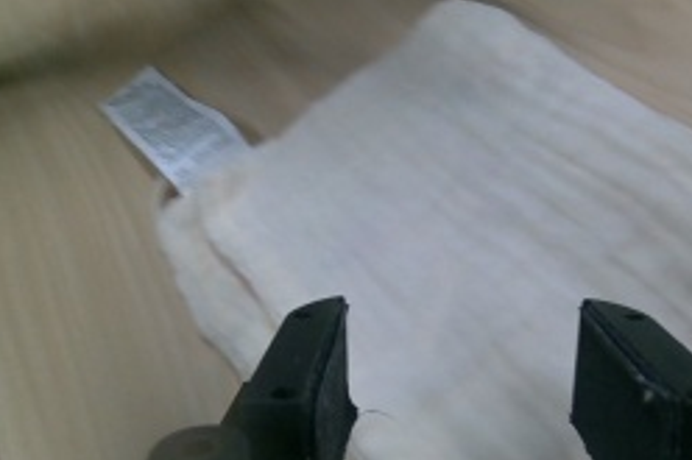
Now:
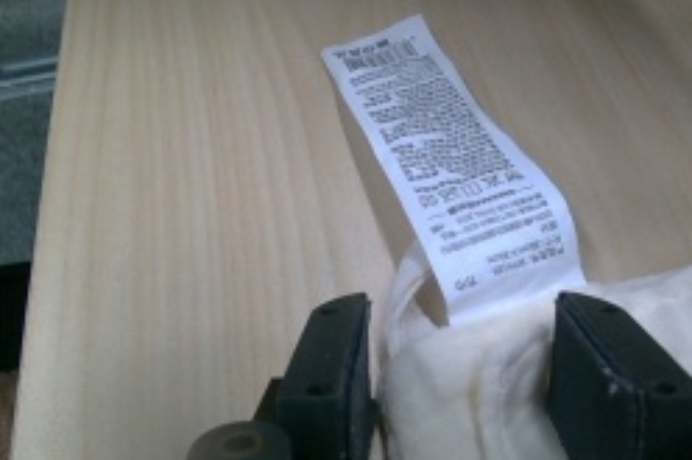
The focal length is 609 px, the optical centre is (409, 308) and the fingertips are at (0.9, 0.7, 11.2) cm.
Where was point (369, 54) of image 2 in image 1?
[127, 97]
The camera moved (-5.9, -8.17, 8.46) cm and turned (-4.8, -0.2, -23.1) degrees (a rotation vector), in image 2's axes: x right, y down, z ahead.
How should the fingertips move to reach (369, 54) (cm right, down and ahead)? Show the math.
Match in image 1: (127, 97)
Lens distortion: small
With the camera's turn undone = (127, 97) rotated by (4.8, 0.2, 23.1) degrees = (238, -59)
Shift in x = 238 - 369 = -131 px
Pixels from centre = 238 - 409 = -171 px
Depth = (focal length * move right - pixels from centre * move ahead) / shift = (609 * (-5.9) - (-171) * 8.46) / (-131) = (-3593.1 - (-1446.66)) / (-131) = -2146.44 / (-131) = 16.4 cm
Right of the camera = (x - centre x) * depth / focal length = (369 - 409) * 16.4 / 609 = -1.1 cm
Down from the camera = (y - centre y) * depth / focal length = (54 - 308) * 16.4 / 609 = -6.8 cm
From the fingertips = (right, down, depth) - fingertips = (-1.1, -6.8, 16.4) - (0.9, 0.7, 11.2) = (-2.0, -7.5, 5.2) cm
If I closed now, would that point be between the fingertips? no
